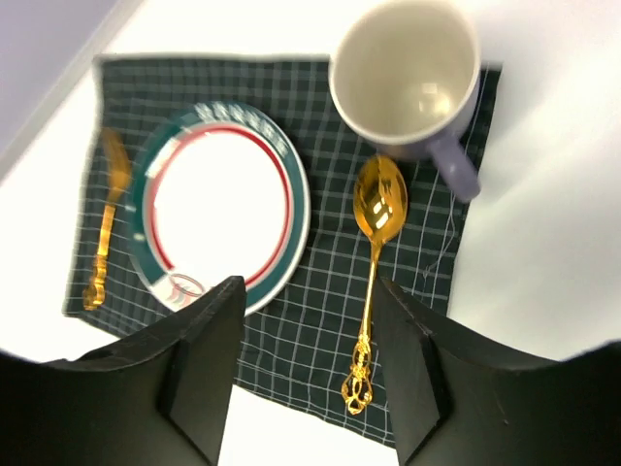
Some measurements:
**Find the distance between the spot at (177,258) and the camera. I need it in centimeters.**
37.8 centimeters

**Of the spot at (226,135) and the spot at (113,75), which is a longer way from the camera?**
the spot at (113,75)

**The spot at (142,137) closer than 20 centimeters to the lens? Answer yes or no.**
no

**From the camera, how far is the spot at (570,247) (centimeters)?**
25.9 centimeters

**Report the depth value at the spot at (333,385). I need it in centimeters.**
31.6 centimeters

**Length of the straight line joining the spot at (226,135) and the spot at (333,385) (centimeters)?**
24.2 centimeters

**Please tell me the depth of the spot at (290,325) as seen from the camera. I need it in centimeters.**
32.9 centimeters

